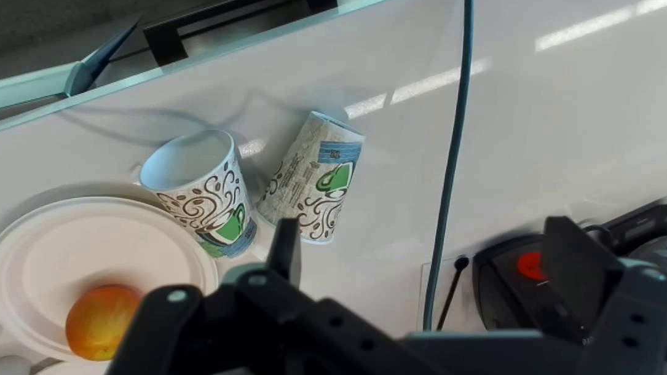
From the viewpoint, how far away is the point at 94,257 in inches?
19.00

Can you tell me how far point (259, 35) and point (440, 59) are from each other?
0.189 m

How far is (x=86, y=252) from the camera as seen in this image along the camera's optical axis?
477 mm

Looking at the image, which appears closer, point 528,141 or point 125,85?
point 125,85

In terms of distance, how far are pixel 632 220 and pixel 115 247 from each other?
0.695 metres

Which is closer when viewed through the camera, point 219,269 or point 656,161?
point 219,269

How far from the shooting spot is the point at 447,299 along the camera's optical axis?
653mm

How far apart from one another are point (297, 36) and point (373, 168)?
172 millimetres

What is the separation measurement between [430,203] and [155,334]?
496mm

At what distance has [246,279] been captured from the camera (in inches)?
4.56

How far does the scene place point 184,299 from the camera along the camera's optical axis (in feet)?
0.350

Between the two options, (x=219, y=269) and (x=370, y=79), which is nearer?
(x=370, y=79)

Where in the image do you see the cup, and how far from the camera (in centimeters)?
(311,185), 42.2 centimeters

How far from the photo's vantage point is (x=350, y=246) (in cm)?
56.6

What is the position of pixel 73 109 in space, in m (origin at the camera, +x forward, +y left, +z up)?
(0.412, 0.236, 0.071)

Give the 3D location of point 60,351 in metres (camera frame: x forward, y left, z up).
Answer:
(0.512, 0.306, -0.184)

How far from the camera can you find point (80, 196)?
1.479 ft

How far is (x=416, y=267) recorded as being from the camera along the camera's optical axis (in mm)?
611
